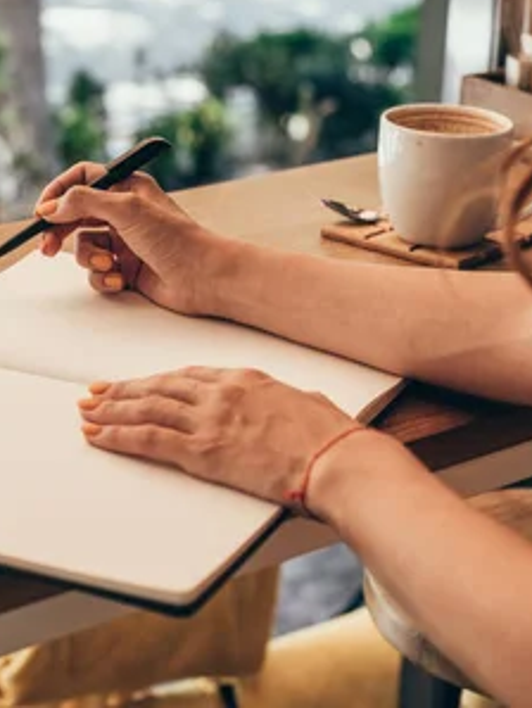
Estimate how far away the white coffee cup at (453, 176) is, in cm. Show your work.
Edges: (445, 103), (445, 249)
Physical span ≈ 13.3 cm
Span in pixels = 249 - 103 = 146 px
Focal length ≈ 1490 px
Distance = focal length · physical span / span in pixels = 1490 · 13.3 / 146 = 135.7 cm
